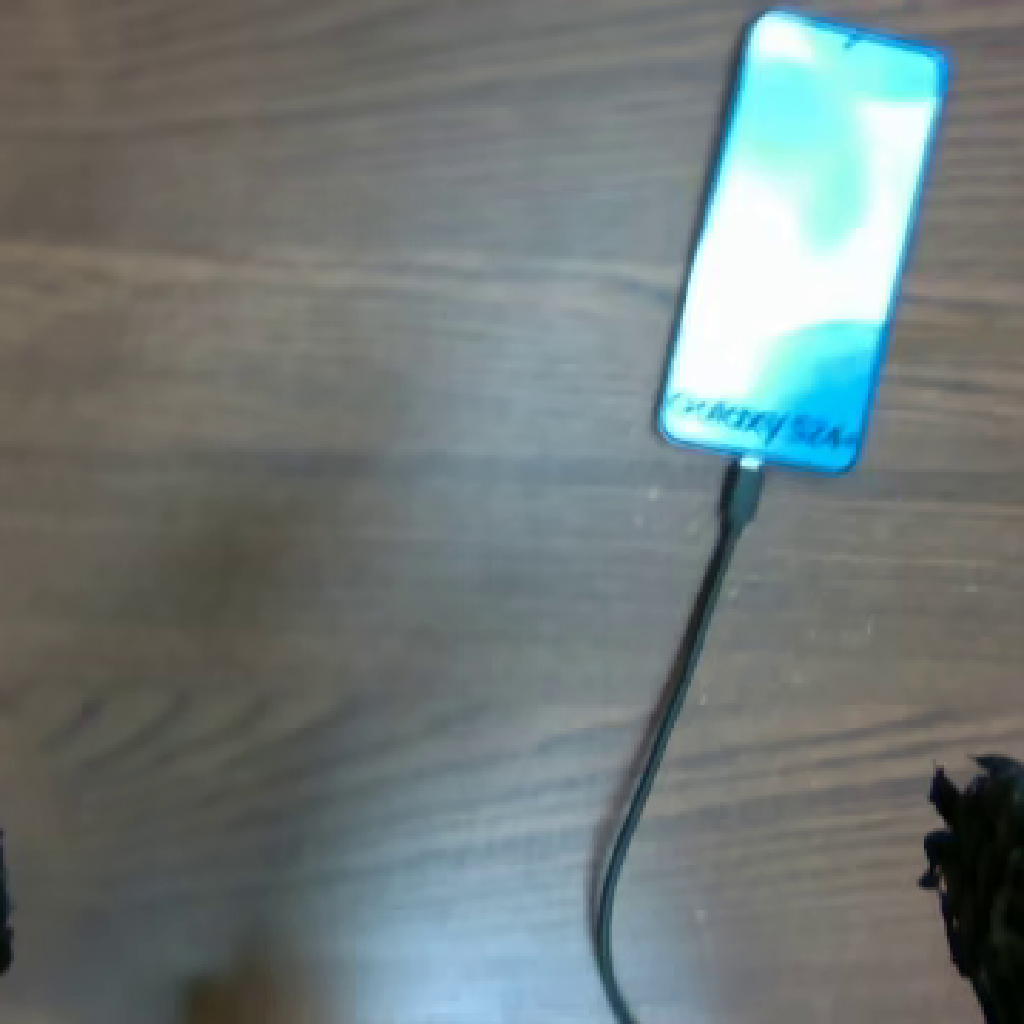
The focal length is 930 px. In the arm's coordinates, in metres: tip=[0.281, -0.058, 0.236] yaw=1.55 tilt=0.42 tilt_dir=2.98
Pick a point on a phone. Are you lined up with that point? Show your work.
Phone: at (840, 86)
Where the gripper would land: (404, 578)
Error right in the image ≈ 0.154 m
Error up in the image ≈ 0.179 m
Image right, in the arm's axes = (cos(yaw), sin(yaw)) = (cos(1.55), sin(1.55)) = (0.021, 1.000)
Image up, in the arm's axes = (-sin(yaw), cos(yaw)) = (-1.000, 0.021)
Move = error right × image right + error up × image up = 0.154 × (0.021, 1.000) + 0.179 × (-1.000, 0.021) = (-0.176, 0.158) m
Goal = tip + move = (0.281, -0.058) + (-0.176, 0.158) = (0.105, 0.100) m
Length of the move = √((-0.176)² + 0.158²) = 0.237 m
Lined up (within 0.02 m)? 0.237 ≥ 0.02, so no
